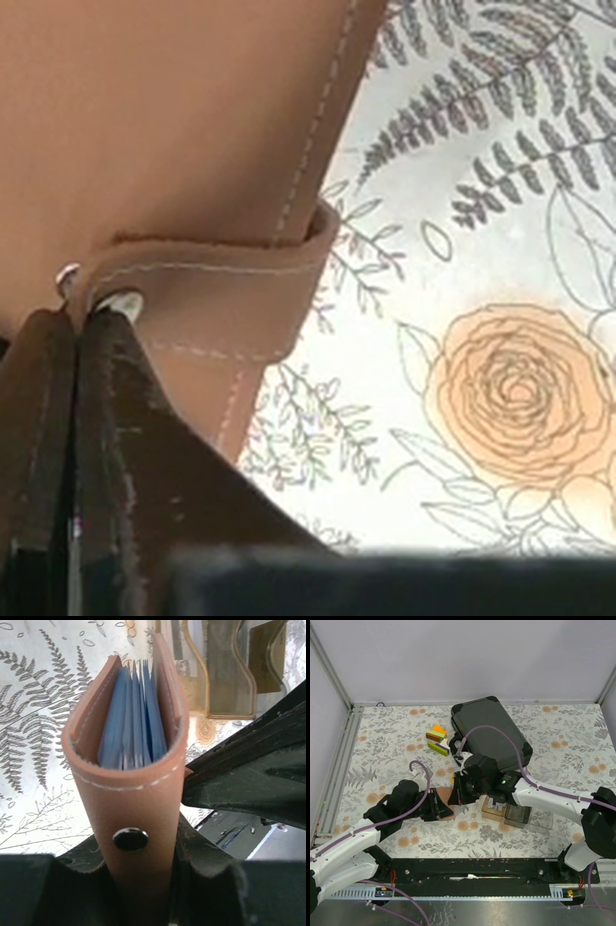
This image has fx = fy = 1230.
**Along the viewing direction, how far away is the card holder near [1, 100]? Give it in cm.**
11.8 centimetres

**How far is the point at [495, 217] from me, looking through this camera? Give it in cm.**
25.6 centimetres

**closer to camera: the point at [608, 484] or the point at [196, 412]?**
the point at [196, 412]

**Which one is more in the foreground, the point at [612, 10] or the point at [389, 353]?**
the point at [612, 10]

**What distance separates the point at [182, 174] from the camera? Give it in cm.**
12.8 centimetres

